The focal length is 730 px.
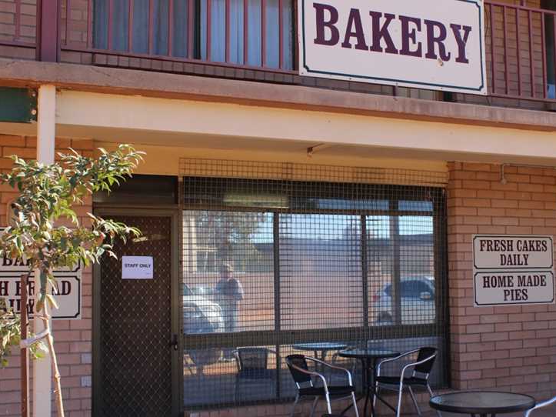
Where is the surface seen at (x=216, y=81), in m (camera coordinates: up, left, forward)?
(0.96, 0.46, 5.51)

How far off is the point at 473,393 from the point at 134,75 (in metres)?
3.49

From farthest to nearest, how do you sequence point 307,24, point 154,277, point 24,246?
1. point 154,277
2. point 307,24
3. point 24,246

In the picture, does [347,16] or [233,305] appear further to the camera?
[233,305]

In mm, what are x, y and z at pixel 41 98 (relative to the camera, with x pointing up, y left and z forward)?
(761, 1644, 5072)

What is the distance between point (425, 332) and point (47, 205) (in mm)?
5503

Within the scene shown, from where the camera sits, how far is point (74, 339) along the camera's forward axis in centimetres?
642

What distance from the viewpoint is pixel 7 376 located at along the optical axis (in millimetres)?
6197

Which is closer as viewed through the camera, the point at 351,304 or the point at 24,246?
the point at 24,246

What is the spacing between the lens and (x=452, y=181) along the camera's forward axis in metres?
8.28

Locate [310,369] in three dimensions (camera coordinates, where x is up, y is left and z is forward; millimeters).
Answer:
(-1702, -341, 7701)

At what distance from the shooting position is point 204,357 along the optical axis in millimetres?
7266

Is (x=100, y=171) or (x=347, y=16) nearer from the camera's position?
(x=100, y=171)

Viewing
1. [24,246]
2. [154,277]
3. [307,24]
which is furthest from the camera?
[154,277]

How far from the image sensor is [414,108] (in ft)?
20.3

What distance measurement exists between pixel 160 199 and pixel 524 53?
475 cm

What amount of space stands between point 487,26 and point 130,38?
15.4ft

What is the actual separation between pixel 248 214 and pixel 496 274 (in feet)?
9.80

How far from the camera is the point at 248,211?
24.8 feet

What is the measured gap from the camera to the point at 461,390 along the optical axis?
8.04 meters

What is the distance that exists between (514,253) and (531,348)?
1.12 meters

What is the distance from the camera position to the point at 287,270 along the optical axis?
302 inches

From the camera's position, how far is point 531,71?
6955mm
